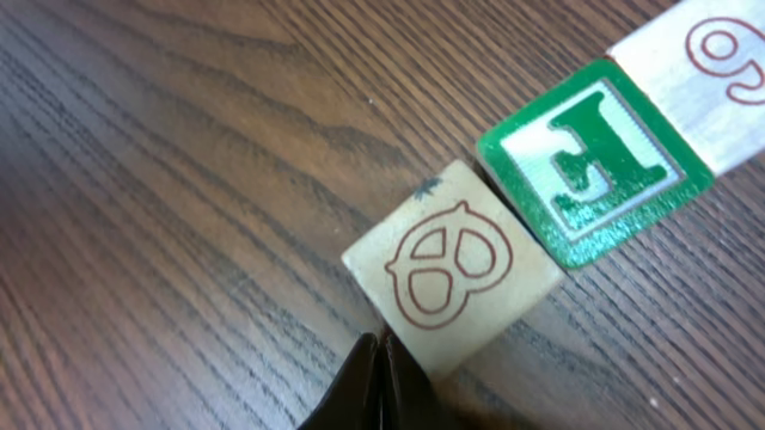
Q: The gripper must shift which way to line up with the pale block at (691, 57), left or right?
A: Right
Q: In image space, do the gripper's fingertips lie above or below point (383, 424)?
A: Above
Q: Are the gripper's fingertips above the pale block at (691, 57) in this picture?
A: No
